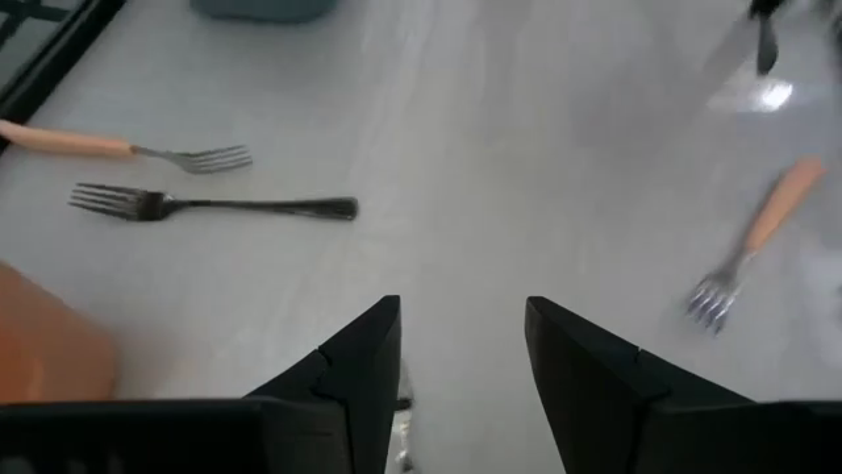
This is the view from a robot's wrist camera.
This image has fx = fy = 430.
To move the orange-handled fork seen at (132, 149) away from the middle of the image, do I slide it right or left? left
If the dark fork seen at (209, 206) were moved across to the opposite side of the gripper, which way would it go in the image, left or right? right
